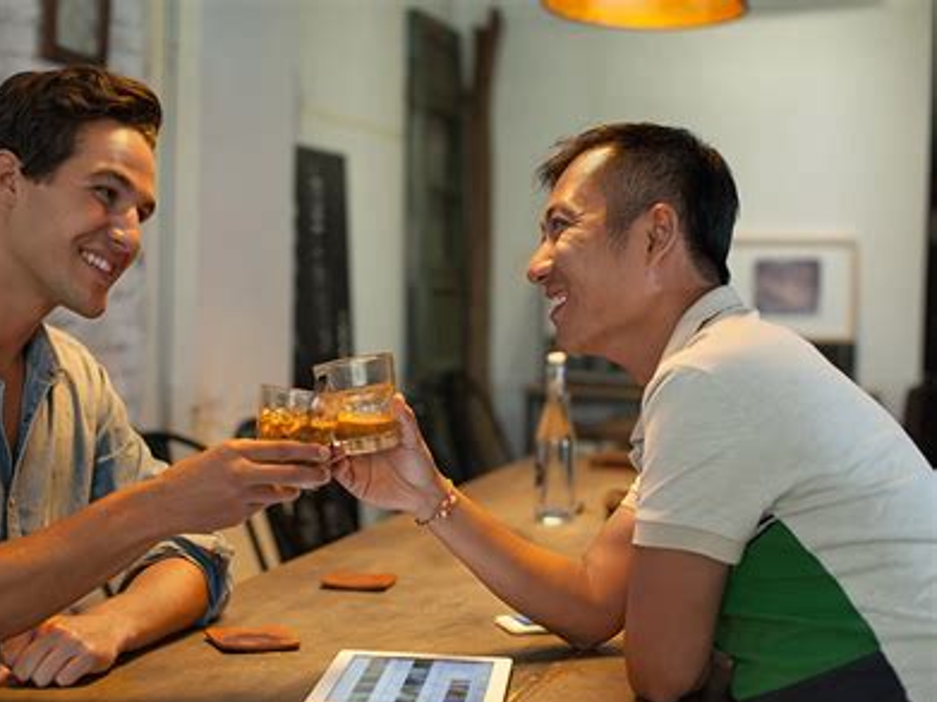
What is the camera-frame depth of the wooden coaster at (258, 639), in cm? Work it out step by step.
Opposite edges: (206, 639), (300, 639)
Real size across the line of sight ≈ 12.3 cm
Apparent size = 300 − 206 = 94 px
Focal length ≈ 1320 px
Depth = focal length × real size ÷ apparent size = 1320 × 12.3 ÷ 94 = 172.7 cm
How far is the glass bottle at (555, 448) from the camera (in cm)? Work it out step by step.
Opposite edges: (554, 350), (558, 525)
Real size across the line of sight ≈ 39.6 cm
Apparent size = √((558 − 554)² + (525 − 350)²) = 175 px
Depth = focal length × real size ÷ apparent size = 1320 × 39.6 ÷ 175 = 298.7 cm
